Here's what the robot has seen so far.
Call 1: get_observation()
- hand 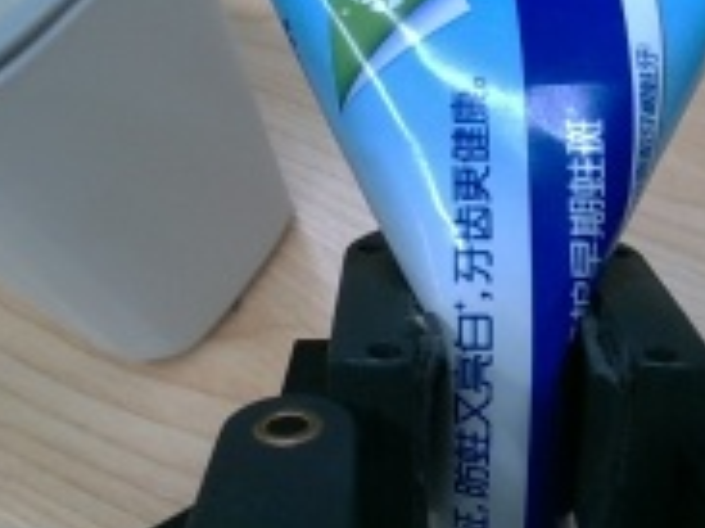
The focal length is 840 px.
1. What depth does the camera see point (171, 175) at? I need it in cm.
18.3
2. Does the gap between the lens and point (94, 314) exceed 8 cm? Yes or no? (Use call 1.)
yes
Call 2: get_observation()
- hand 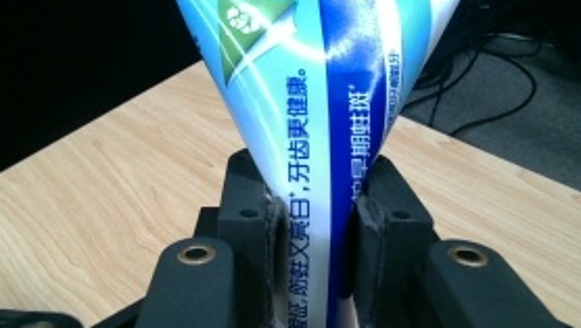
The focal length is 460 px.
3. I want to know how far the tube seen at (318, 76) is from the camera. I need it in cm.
8.1
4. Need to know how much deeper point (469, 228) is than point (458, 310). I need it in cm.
30.4
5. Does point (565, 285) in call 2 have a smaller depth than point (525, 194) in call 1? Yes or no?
no
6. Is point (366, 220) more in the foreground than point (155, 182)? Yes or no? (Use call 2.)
yes
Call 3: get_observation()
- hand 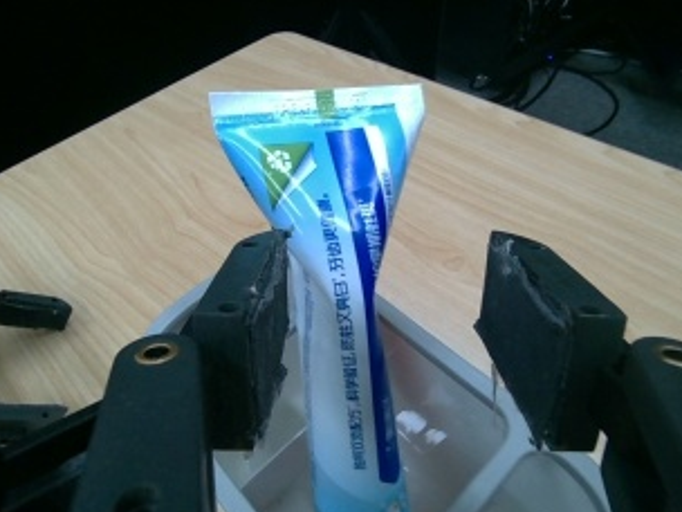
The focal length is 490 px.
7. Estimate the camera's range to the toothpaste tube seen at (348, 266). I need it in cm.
12.0
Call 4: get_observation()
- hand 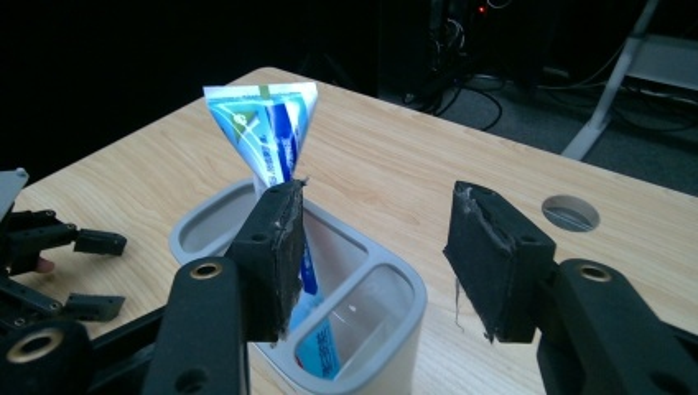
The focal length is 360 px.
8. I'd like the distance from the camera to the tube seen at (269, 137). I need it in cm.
17.8
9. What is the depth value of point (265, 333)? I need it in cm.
7.9
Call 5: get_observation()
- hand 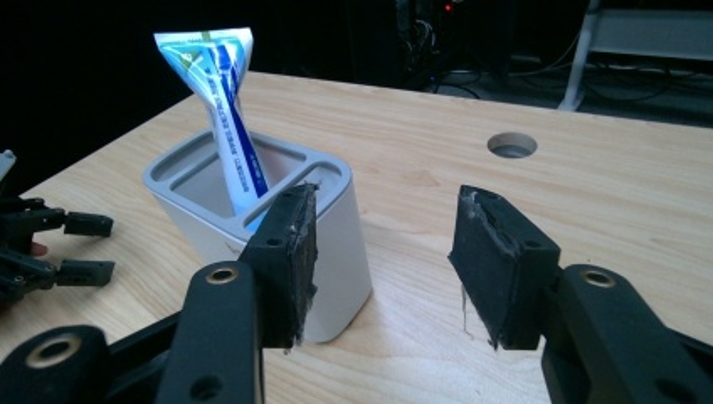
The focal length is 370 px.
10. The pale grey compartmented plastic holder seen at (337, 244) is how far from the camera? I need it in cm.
21.4
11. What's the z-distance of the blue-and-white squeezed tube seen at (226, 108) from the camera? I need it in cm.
21.8
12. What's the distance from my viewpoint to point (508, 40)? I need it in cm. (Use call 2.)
177.1
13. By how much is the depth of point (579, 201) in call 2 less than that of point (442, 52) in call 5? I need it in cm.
144.7
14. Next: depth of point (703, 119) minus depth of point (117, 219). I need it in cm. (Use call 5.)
93.7
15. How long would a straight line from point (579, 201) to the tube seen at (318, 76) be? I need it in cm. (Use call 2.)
37.8
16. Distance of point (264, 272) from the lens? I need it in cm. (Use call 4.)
7.4
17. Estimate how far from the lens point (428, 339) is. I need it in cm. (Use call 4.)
26.6
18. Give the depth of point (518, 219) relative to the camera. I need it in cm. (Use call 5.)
8.3
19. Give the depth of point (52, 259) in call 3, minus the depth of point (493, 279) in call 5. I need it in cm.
27.8
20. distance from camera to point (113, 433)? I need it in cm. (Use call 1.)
22.4
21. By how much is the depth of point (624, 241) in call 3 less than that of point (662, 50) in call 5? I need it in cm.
93.5
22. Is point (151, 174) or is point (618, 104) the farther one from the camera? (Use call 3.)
point (618, 104)
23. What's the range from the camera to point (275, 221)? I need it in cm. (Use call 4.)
8.2
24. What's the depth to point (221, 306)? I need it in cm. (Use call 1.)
22.6
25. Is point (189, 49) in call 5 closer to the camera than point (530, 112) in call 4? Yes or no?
yes
